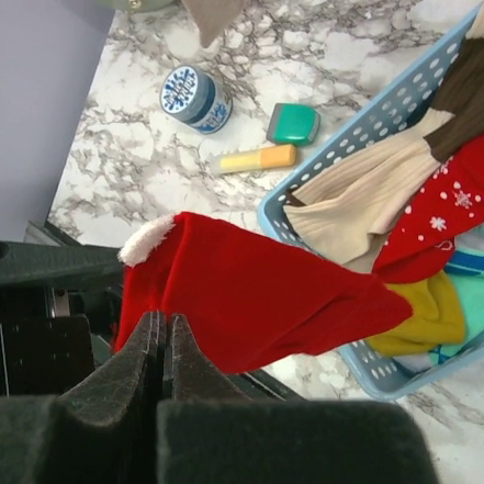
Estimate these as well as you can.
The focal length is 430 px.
If a pan meant to centre the basket at <398, 107> went the wrong way, which edge of the view would the basket at <398, 107> drift toward, right or left? -> right
Which way should the gripper drift, right or left, to bump into the basket at <398, 107>? -> right
